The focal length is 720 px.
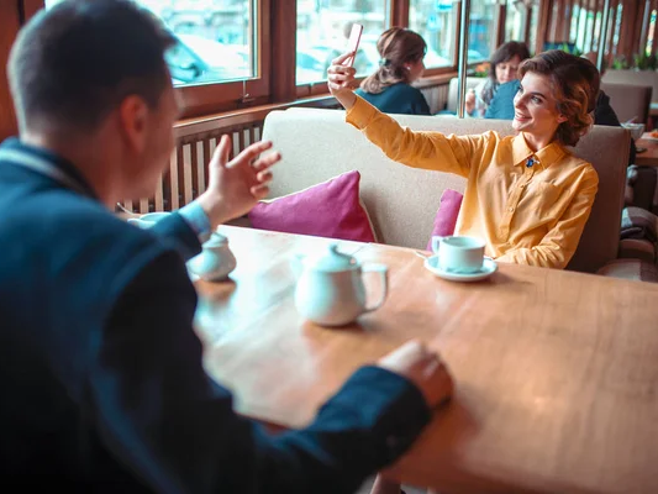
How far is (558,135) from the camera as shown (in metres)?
2.06

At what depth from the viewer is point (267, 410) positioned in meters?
0.95

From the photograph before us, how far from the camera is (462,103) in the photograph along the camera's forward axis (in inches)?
101

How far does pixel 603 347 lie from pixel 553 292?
26 cm

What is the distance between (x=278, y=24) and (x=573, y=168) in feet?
6.86

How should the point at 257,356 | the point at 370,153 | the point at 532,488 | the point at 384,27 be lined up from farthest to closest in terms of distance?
the point at 384,27 > the point at 370,153 > the point at 257,356 > the point at 532,488

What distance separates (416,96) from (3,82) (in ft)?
6.71

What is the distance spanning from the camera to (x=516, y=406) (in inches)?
38.3

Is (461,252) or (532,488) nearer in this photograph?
(532,488)

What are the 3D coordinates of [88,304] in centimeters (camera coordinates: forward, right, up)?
(62, -21, -5)

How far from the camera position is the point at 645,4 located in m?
9.40

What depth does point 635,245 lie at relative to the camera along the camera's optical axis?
225 centimetres

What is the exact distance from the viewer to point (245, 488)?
2.21 ft

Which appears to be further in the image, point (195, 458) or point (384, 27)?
point (384, 27)

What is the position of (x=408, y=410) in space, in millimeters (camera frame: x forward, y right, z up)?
(832, 92, -190)

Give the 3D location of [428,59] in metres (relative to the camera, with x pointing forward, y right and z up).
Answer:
(6.35, 0.88, 1.65)

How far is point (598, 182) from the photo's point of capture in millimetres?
2102

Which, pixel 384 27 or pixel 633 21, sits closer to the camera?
pixel 384 27

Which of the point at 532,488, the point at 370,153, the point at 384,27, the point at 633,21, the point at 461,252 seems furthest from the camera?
the point at 633,21

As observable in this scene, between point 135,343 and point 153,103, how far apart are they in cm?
29

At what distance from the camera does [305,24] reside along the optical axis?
411 centimetres

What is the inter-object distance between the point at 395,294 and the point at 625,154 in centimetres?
116

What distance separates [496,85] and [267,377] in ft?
12.4
